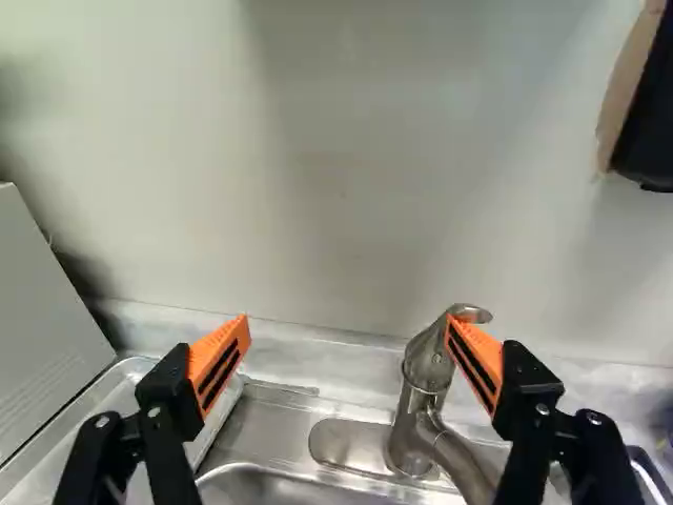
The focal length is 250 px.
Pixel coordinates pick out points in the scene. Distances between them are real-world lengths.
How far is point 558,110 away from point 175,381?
33.7 cm

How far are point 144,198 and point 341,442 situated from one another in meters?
0.415

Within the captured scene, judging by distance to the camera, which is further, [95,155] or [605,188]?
[95,155]

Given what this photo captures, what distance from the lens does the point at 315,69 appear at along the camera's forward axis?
23.1cm

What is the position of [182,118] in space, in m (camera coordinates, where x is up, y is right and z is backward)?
(0.159, -0.180, -0.272)

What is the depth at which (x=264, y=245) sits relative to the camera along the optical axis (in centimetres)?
33.4

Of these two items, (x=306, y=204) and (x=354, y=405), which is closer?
(x=306, y=204)

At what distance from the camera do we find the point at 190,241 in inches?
13.83

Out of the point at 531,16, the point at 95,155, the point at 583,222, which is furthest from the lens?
the point at 95,155

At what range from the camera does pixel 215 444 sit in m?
0.333

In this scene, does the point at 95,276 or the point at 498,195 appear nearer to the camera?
the point at 498,195

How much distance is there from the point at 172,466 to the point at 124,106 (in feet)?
1.197

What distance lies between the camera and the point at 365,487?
296 mm

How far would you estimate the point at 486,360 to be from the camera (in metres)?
0.128

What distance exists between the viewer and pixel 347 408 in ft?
1.230

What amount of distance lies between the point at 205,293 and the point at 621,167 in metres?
0.518

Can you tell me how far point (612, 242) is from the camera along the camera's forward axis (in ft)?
0.852

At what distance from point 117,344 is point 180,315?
0.158 metres

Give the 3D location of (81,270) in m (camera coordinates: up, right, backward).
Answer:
(-0.013, -0.456, -0.424)

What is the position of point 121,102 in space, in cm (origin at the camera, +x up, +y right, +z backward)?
(18.0, -25.2, -27.4)

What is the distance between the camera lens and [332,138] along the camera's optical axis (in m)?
0.257

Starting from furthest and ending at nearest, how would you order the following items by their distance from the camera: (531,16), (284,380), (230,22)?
(284,380), (230,22), (531,16)

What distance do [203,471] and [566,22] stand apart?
58.0 cm
